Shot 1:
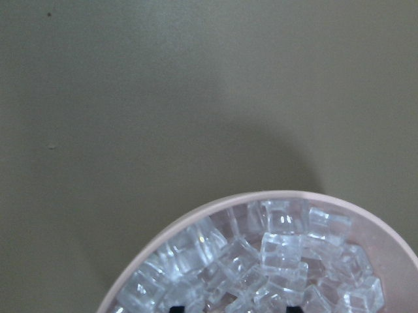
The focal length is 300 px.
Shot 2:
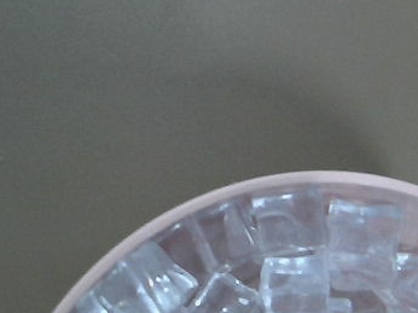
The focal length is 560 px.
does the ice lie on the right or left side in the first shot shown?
right
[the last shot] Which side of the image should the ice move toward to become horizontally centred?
left
